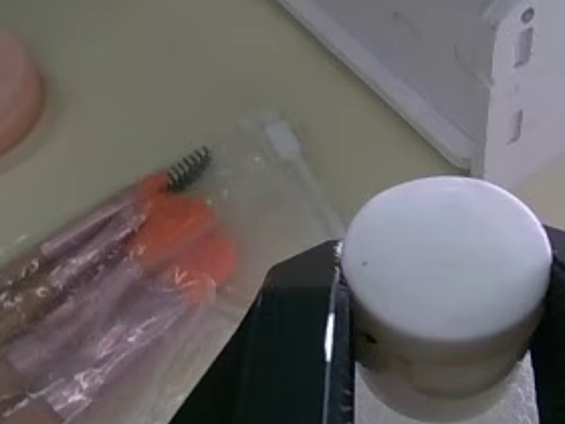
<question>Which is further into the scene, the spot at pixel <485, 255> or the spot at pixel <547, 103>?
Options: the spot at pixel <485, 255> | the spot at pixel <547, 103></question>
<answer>the spot at pixel <547, 103></answer>
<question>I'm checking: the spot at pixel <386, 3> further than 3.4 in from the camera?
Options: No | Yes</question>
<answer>Yes</answer>
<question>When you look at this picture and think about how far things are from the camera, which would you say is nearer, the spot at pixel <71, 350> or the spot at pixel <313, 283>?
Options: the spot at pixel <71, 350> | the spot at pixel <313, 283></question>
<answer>the spot at pixel <313, 283></answer>
